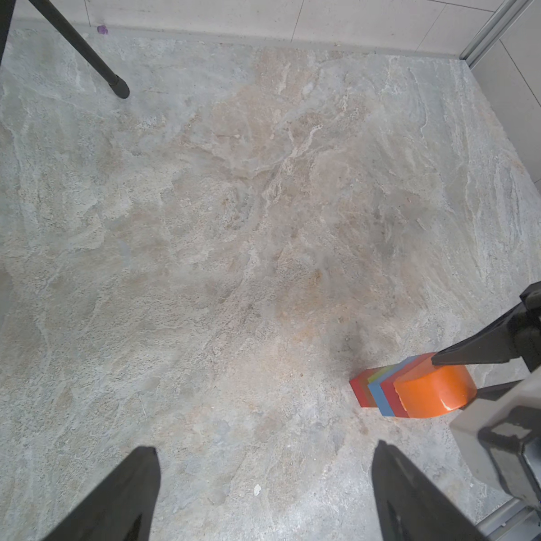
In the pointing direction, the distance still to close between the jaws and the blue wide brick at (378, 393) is 17cm.
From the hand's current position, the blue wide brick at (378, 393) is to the right.
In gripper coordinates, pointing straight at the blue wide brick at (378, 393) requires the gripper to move down.
